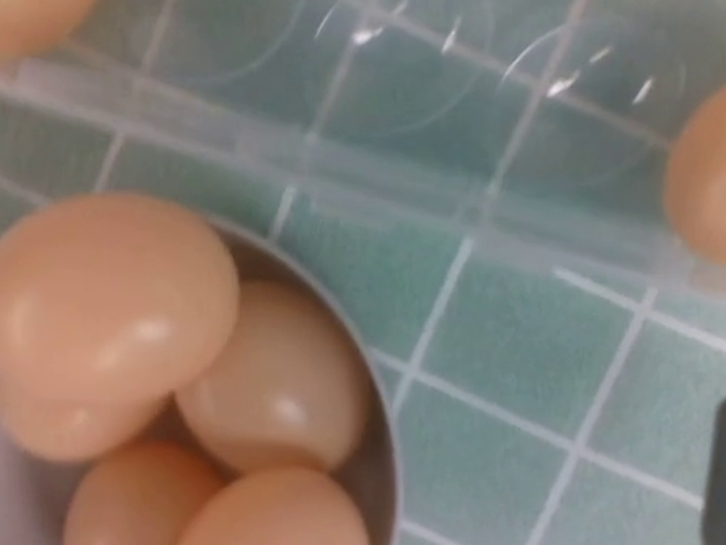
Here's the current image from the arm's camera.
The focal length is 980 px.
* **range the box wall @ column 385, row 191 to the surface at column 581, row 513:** 3.9 inches
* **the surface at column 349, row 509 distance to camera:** 8.5 inches
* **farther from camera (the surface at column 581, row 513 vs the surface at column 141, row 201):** The surface at column 581, row 513
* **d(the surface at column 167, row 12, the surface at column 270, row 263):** 2.9 inches
